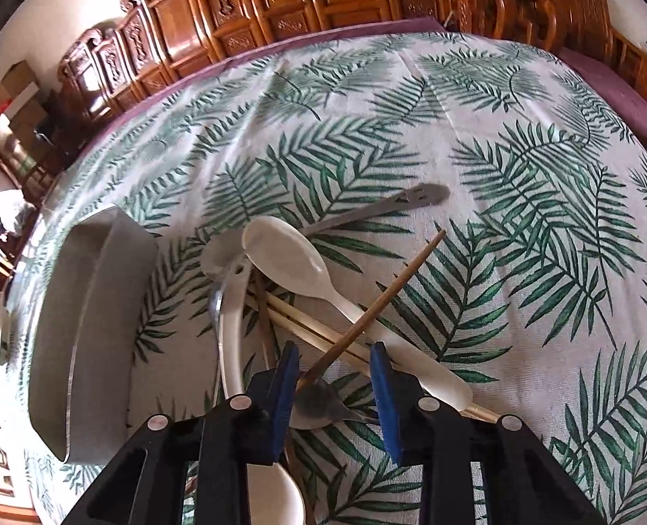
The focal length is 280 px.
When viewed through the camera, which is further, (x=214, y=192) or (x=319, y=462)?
(x=214, y=192)

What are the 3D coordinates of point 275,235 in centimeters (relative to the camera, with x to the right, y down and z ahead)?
(-2.8, -1.6, 16.2)

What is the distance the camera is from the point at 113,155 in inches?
15.85

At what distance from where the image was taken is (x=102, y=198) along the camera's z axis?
32.2cm

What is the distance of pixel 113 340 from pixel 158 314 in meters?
0.04

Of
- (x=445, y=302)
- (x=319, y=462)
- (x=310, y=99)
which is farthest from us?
(x=310, y=99)

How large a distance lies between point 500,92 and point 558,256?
0.21 metres

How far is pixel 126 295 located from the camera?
6.81 inches

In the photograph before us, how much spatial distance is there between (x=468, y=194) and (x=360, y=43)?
1.153 feet

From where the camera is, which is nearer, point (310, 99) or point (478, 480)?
point (478, 480)

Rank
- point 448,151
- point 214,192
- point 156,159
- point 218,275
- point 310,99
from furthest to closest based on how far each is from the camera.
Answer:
point 156,159 > point 310,99 > point 214,192 > point 448,151 > point 218,275

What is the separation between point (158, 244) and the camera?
217 millimetres

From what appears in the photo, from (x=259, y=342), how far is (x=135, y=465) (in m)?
0.11

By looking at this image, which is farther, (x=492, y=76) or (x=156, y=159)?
(x=156, y=159)

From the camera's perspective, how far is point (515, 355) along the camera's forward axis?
0.11 meters

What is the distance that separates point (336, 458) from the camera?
0.11 m

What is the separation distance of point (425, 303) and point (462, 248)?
0.04 metres

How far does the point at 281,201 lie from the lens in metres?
0.20

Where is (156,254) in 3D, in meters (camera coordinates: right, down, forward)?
(-0.145, -0.009, 0.211)

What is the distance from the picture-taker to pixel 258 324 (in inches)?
6.17

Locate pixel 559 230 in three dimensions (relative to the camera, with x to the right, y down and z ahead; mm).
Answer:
(155, -25, 134)

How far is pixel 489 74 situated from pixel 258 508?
0.45m

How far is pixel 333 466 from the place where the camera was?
0.11 metres
